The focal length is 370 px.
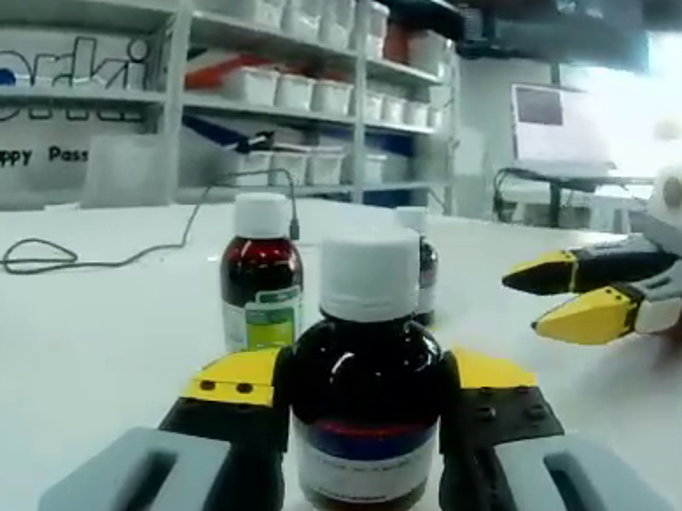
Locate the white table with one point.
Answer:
[46, 382]

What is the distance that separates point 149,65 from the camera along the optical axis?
2043 millimetres

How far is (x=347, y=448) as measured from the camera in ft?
0.310

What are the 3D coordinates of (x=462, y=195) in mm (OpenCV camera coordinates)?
(1422, -681, 4113)

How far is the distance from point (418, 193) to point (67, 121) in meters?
3.393

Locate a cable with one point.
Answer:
(46, 254)

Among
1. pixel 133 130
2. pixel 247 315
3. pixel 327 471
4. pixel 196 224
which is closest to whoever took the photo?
pixel 327 471

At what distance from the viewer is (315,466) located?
10.4 cm

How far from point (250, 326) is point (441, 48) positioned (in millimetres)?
3747

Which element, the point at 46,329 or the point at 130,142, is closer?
the point at 46,329

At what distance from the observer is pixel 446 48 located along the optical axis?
125.81 inches

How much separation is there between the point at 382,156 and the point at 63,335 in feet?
10.594

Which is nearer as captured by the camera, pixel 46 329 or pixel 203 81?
pixel 46 329

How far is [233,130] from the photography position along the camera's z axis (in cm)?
253.8

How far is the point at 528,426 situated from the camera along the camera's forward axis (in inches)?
2.77

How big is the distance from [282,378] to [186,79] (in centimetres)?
268.7

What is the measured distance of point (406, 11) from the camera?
309.5 centimetres

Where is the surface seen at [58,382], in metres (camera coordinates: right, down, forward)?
(-0.176, 0.089, 0.173)

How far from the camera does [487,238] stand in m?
0.663

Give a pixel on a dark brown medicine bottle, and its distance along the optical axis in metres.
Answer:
[368,417], 0.090 metres
